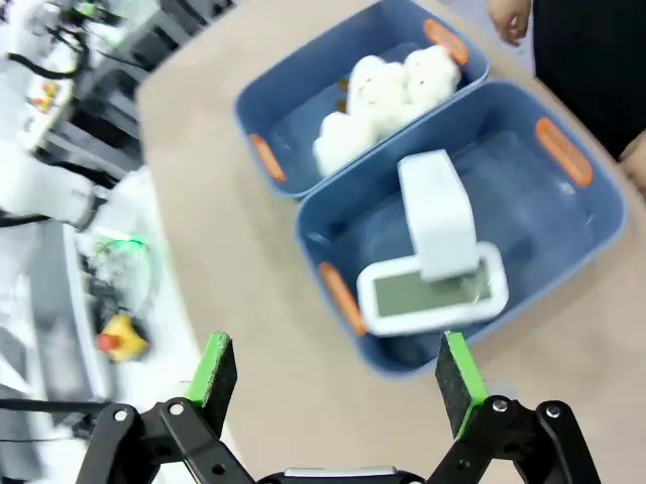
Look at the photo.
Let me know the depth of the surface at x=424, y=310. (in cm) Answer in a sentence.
In camera coordinates, the surface at x=424, y=310 has a depth of 31.4 cm.
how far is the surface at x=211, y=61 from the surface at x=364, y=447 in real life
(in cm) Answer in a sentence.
Between the surface at x=364, y=447 and the surface at x=211, y=61, the distance is 72.8 cm.
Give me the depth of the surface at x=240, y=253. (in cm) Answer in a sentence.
Relative to the camera, the surface at x=240, y=253 sits at a depth of 49.4 cm.
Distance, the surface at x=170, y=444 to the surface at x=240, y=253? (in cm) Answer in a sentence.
The distance separating the surface at x=170, y=444 and the surface at x=240, y=253 is roughly 41.5 cm.
